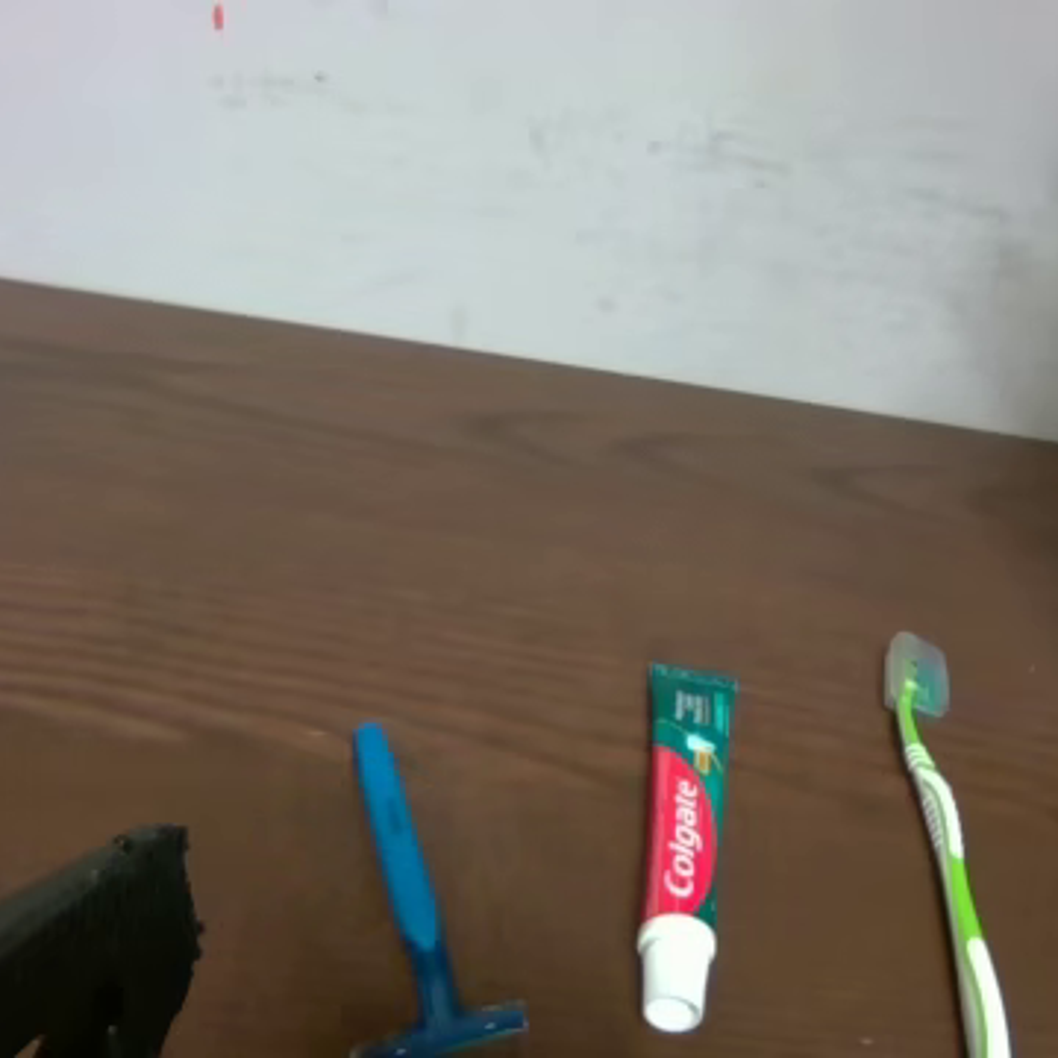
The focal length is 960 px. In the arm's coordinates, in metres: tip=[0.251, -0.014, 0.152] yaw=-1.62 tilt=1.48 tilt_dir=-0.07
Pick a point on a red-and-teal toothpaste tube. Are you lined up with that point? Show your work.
Red-and-teal toothpaste tube: at (692, 695)
Going straight down, the gripper lands: below the picture
Error right in the picture ≈ 0.054 m
Error up in the picture ≈ 0.205 m
Picture right, in the arm's axes = (cos(yaw), sin(yaw)) = (cos(-1.62), sin(-1.62)) = (-0.049, -0.999)
Picture up, in the arm's axes = (-sin(yaw), cos(yaw)) = (0.999, -0.049)
Move = error right × picture right + error up × picture up = 0.054 × (-0.049, -0.999) + 0.205 × (0.999, -0.049) = (0.202, -0.064) m
Goal = tip + move = (0.251, -0.014) + (0.202, -0.064) = (0.453, -0.078) m
Distance to move = √(0.202² + (-0.064)²) = 0.212 m
Lined up (within 0.02 m)? 0.212 ≥ 0.02, so no
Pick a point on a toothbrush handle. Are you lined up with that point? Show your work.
Toothbrush handle: at (985, 1015)
Going straight down, the gripper lands: below the picture
Error right in the picture ≈ 0.134 m
Error up in the picture ≈ 0.092 m
Picture right, in the arm's axes = (cos(yaw), sin(yaw)) = (cos(-1.62), sin(-1.62)) = (-0.049, -0.999)
Picture up, in the arm's axes = (-sin(yaw), cos(yaw)) = (0.999, -0.049)
Move = error right × picture right + error up × picture up = 0.134 × (-0.049, -0.999) + 0.092 × (0.999, -0.049) = (0.085, -0.138) m
Goal = tip + move = (0.251, -0.014) + (0.085, -0.138) = (0.336, -0.152) m
Distance to move = √(0.085² + (-0.138)²) = 0.162 m
Lined up (within 0.02 m)? 0.162 ≥ 0.02, so no
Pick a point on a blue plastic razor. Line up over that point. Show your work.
Blue plastic razor: at (418, 909)
Going straight down, the gripper lands: below the picture
Error right in the picture ≈ -0.027 m
Error up in the picture ≈ 0.104 m
Picture right, in the arm's axes = (cos(yaw), sin(yaw)) = (cos(-1.62), sin(-1.62)) = (-0.049, -0.999)
Picture up, in the arm's axes = (-sin(yaw), cos(yaw)) = (0.999, -0.049)
Move = error right × picture right + error up × picture up = -0.027 × (-0.049, -0.999) + 0.104 × (0.999, -0.049) = (0.105, 0.022) m
Goal = tip + move = (0.251, -0.014) + (0.105, 0.022) = (0.356, 0.008) m
Distance to move = √(0.105² + 0.022²) = 0.107 m
Lined up to begin with (within 0.02 m)? 0.107 ≥ 0.02, so no
